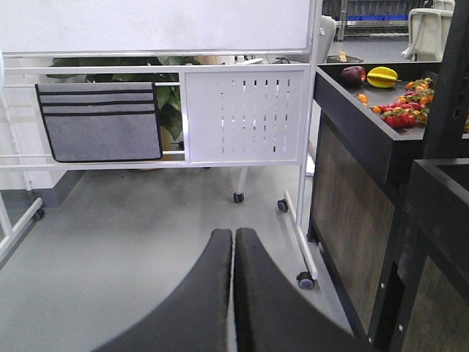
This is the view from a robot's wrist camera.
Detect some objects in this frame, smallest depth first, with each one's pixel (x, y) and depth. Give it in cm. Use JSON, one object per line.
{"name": "black display stand", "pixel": [391, 237], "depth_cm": 86.5}
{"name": "dark red fruit", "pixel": [393, 122], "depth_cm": 91.6}
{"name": "dark red fruit", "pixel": [407, 120], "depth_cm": 91.8}
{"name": "yellow fruit", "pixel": [379, 77], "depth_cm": 125.2}
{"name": "gray fabric panel", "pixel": [64, 87], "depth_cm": 125.9}
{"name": "dark red fruit", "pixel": [352, 76], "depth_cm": 126.7}
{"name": "gray fabric panel", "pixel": [117, 97], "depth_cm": 127.6}
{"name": "white metal rolling rack", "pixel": [245, 116], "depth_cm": 127.8}
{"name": "white perforated panel", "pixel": [259, 116], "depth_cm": 128.2}
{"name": "gray fabric panel", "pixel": [116, 108], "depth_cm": 129.1}
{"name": "gray fabric panel", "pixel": [119, 137], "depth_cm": 134.0}

